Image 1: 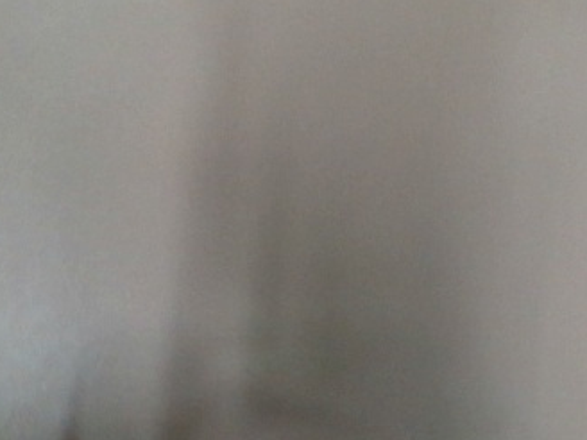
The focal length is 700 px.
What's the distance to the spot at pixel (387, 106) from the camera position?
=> 459 millimeters
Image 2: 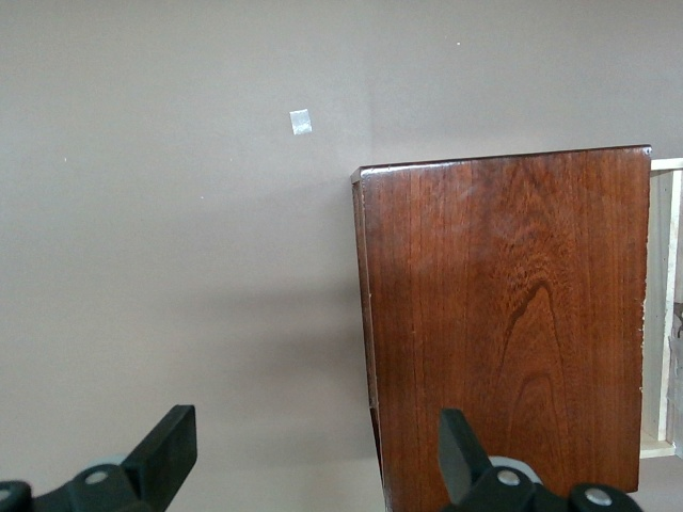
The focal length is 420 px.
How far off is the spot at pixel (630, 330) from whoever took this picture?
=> 382 millimeters
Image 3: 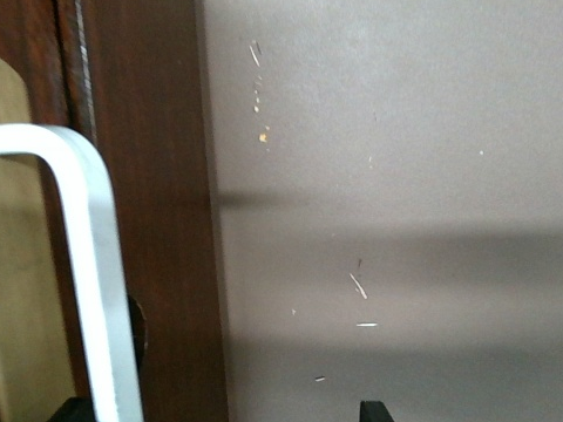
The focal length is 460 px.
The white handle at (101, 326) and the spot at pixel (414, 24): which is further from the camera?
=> the spot at pixel (414, 24)
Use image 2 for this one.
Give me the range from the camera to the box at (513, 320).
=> 377 millimeters
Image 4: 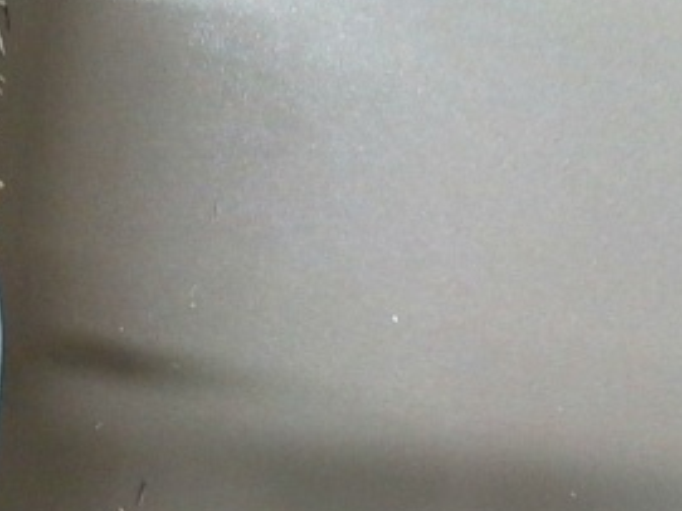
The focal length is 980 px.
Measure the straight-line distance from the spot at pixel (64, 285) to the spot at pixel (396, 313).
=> 92 millimeters
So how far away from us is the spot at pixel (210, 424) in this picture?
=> 268 millimeters
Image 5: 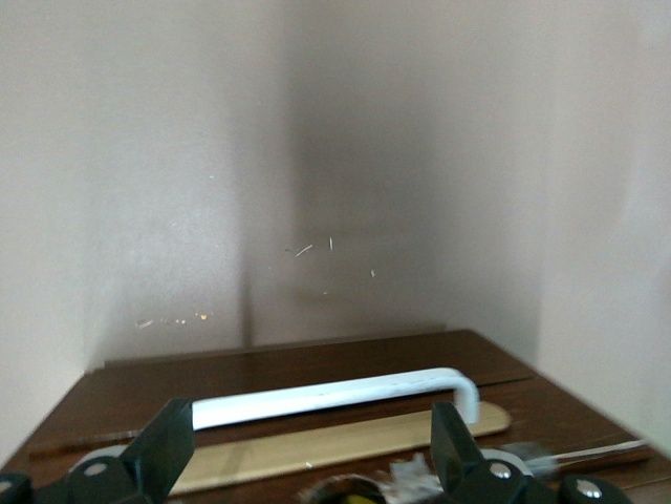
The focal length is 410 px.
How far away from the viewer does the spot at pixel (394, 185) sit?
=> 360 millimeters
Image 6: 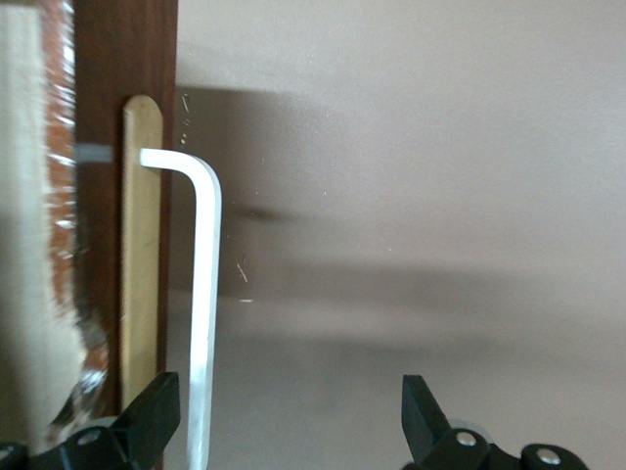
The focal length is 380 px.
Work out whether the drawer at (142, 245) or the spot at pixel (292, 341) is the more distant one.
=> the spot at pixel (292, 341)
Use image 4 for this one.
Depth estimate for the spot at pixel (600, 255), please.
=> 268 millimeters
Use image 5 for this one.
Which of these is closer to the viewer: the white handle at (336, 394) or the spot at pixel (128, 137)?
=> the white handle at (336, 394)
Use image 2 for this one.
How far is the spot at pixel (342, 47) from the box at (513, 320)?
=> 395 millimeters
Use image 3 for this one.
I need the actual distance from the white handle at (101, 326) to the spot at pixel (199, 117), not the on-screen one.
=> 160 millimeters
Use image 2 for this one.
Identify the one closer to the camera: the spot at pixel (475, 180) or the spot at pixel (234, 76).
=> the spot at pixel (475, 180)
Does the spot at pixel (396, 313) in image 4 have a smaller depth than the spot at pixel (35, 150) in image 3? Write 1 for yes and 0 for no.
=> 0
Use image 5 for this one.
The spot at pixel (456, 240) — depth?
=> 382 millimeters
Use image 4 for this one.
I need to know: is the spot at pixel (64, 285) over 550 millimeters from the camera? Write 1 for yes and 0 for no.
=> 0
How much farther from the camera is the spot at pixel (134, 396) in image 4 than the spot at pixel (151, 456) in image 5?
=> 148 millimeters
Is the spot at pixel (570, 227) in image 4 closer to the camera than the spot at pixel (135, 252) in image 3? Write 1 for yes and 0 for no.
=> 0
